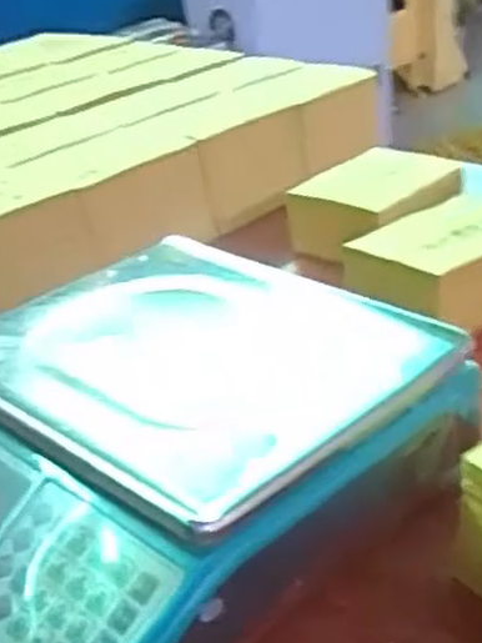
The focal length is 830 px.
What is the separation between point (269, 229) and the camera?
39.23 inches

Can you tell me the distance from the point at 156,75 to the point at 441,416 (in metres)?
0.794

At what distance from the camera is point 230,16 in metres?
2.530

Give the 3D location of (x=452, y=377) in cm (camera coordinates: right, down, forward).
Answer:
(13.1, 3.5, 50.5)

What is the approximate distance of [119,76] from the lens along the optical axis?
1165 mm

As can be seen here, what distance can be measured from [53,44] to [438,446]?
1038 mm

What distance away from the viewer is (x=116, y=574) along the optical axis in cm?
40.7

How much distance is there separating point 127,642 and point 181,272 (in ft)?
1.016

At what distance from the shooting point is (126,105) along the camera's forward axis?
3.434ft

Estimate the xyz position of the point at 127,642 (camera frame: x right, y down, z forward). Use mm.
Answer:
(-54, 152, 382)

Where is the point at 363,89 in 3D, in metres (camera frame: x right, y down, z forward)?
(0.155, -0.276, 1.076)

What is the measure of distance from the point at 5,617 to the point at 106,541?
0.217ft

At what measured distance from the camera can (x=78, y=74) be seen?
47.21 inches

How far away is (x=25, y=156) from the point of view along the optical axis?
93.7cm

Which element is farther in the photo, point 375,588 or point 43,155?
point 43,155

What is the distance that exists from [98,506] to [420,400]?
0.635ft

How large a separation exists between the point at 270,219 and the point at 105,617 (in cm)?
66.2

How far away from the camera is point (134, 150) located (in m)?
0.981

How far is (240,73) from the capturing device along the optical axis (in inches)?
44.29
